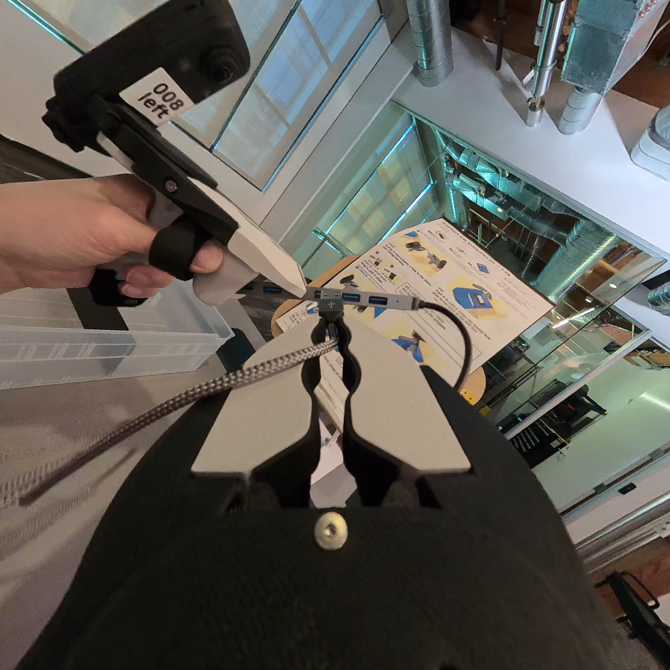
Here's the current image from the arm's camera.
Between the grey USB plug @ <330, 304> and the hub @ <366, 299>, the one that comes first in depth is the grey USB plug.
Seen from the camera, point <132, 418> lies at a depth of 0.36 metres.
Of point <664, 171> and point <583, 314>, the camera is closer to point <664, 171>.
